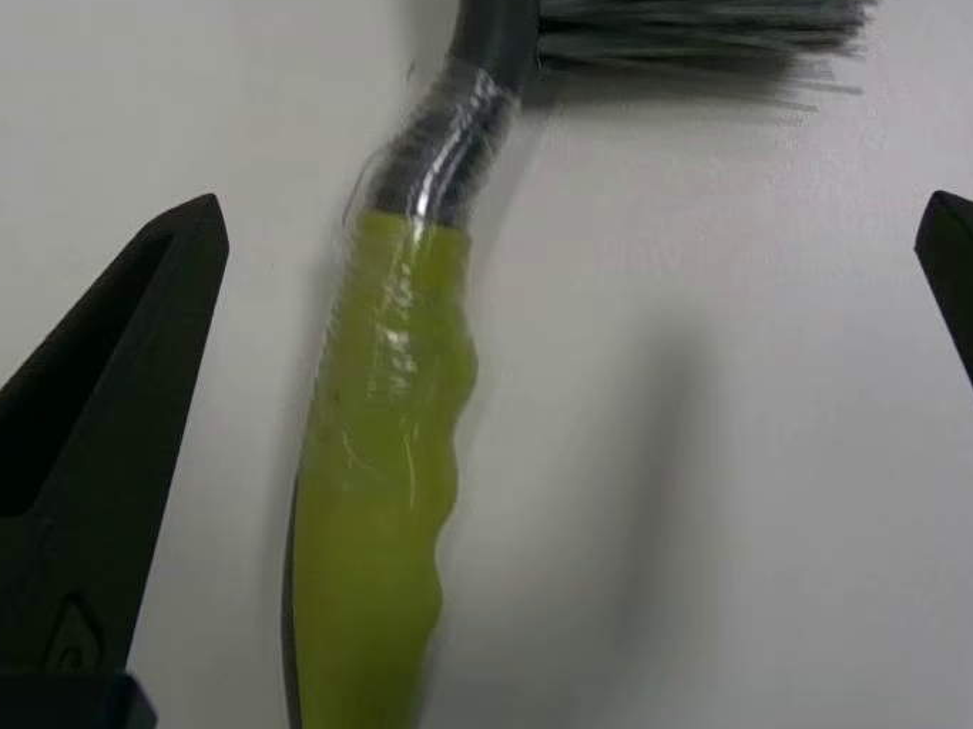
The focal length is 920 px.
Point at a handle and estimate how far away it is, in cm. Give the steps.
Position in the image: (396, 370)
Opposite edges: (297, 473), (454, 497)
Size in pixels = sqrt((454 - 297)^2 + (497 - 473)^2) = 159 px
Physical size ≈ 2.7 cm
Distance = focal length * physical size / size in pixels = 920 * 2.7 / 159 = 15.6 cm
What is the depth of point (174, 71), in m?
0.191
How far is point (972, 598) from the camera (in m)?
0.176
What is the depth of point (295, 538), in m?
0.160
